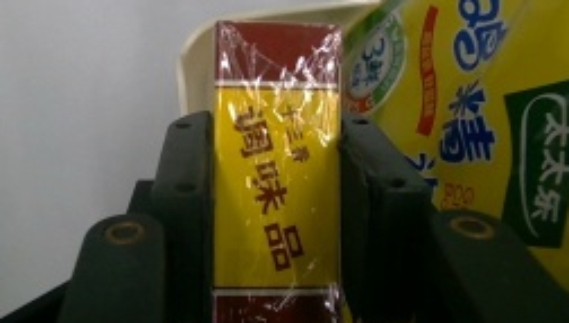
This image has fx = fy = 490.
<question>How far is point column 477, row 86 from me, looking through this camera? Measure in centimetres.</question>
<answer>roughly 13cm</answer>
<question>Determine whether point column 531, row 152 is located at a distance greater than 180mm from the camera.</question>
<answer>no</answer>
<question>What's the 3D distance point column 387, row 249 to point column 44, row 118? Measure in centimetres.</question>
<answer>roughly 22cm</answer>
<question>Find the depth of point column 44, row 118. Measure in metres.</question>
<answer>roughly 0.24m</answer>
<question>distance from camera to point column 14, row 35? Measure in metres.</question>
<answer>roughly 0.23m</answer>
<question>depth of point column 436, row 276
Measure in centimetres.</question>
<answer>roughly 7cm</answer>
